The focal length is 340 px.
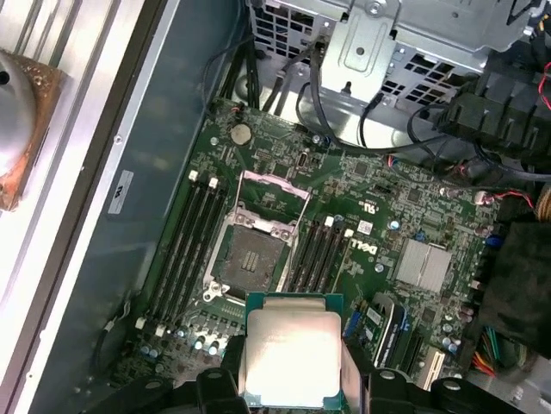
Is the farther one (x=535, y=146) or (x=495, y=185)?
(x=495, y=185)

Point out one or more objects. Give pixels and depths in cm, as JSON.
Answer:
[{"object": "empty socket", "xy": [251, 260], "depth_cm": 33.3}, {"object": "cpu", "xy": [292, 356], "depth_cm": 15.1}]

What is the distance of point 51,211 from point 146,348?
17.8cm

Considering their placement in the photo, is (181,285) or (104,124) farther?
(181,285)

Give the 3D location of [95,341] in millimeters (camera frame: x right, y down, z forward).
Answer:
(-145, 104, 273)

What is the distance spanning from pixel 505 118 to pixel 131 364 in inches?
15.59

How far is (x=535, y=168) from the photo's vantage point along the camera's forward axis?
0.301 m

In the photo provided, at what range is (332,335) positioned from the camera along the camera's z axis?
15.1 cm

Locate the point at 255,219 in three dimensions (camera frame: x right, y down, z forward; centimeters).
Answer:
(-1.8, 0.7, 32.9)

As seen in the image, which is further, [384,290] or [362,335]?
[384,290]

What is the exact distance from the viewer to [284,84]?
0.355m

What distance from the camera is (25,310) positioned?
35.3 centimetres

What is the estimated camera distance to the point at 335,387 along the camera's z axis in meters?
0.151

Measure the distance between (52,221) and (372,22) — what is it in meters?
0.361

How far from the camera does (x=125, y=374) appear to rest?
13.07 inches

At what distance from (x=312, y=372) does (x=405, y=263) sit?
207mm

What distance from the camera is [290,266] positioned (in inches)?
13.02

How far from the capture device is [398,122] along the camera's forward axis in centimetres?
35.3
